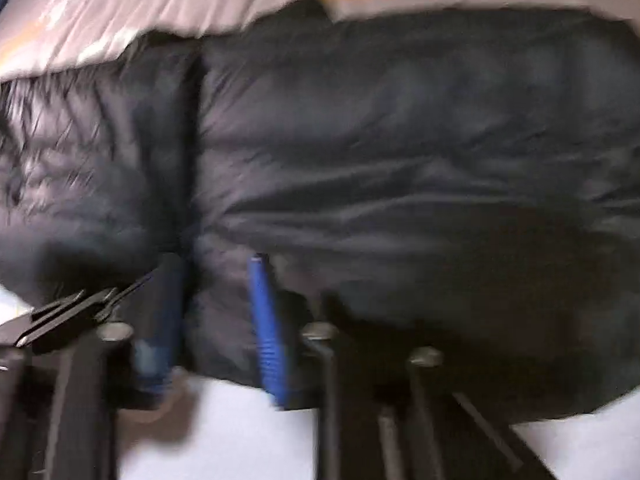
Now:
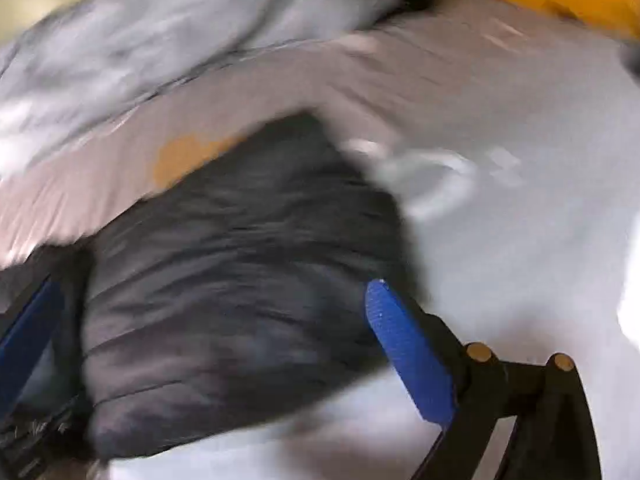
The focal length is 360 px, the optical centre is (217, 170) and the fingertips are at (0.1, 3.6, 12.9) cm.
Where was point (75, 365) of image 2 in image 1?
[177, 223]
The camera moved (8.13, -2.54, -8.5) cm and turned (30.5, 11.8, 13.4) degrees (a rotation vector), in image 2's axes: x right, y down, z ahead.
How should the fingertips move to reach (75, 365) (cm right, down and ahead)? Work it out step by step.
Match in image 1: (177, 223)
Lens distortion: too large to triangulate
Depth ≈ 22.6 cm
Right of the camera ≈ -10.6 cm
Down from the camera ≈ 14.6 cm
From the fingertips = (right, down, depth) − fingertips = (-10.6, 14.6, 22.6) − (0.1, 3.6, 12.9) = (-10.7, 11.0, 9.7) cm
Between the fingers? no
